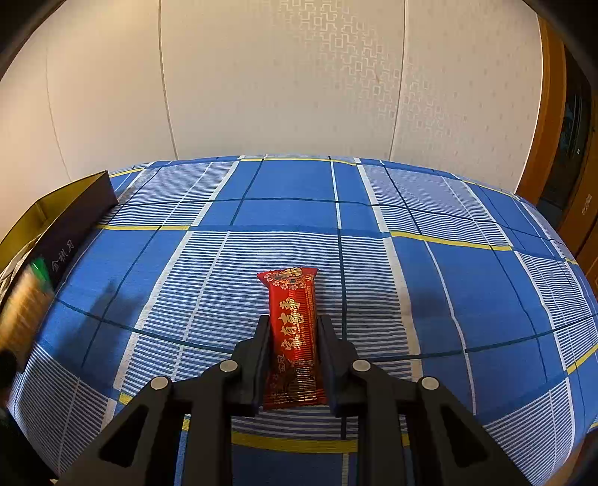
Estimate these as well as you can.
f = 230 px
Question: how far away is the surface at (311, 387) from the camera in this shot
Answer: 9.2 cm

Question: Compared with the surface at (252, 103), is the red snack bar near (295, 336) closer to the camera?
Answer: yes

Question: In the actual world, the red snack bar near (295, 336) is how far from the surface at (335, 123)?
Answer: 33.2 cm

Question: depth check: the surface at (477, 192) beyond the surface at (416, 387)?
Answer: yes

Question: For the surface at (292, 252) and the surface at (209, 287), whose distance to the camera is larger?
Answer: the surface at (292, 252)

Question: What depth does the camera see the surface at (335, 123) at?
Answer: 31.0 cm

Question: Distance of the surface at (292, 252) relative to the surface at (477, 192)?
Answer: 30.4 cm

Question: Please estimate how far the surface at (252, 103) lies from the surface at (209, 287).
Answer: 30.1 cm

